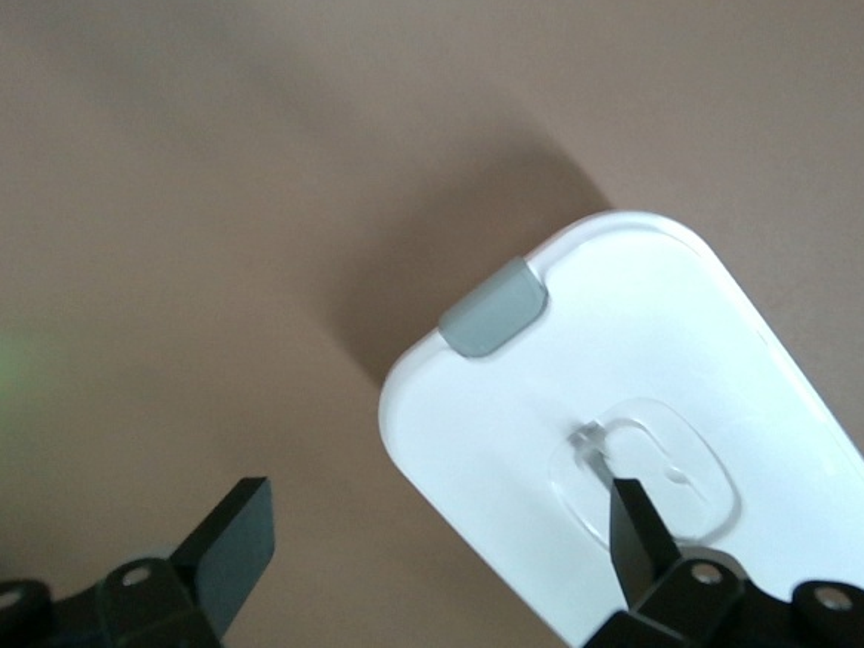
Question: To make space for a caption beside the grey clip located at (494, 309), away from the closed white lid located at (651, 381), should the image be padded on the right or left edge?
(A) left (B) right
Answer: (A) left

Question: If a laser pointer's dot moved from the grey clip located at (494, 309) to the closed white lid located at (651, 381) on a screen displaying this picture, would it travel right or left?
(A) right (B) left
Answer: (A) right

